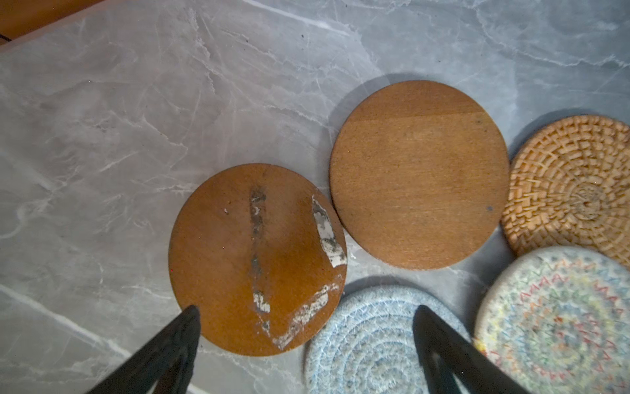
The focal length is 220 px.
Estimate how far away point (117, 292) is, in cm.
14.6
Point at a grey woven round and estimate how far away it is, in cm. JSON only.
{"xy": [362, 357], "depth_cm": 13.9}
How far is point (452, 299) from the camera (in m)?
0.145
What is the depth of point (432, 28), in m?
0.149
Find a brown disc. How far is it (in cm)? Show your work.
Location: (254, 266)
Endpoints: (168, 259), (345, 259)
Span in pixels = 345 - 168 = 177 px
Real span ≈ 10.8 cm
Distance from the camera = focal length × real span / span in pixels = 220 × 10.8 / 177 = 13.4 cm
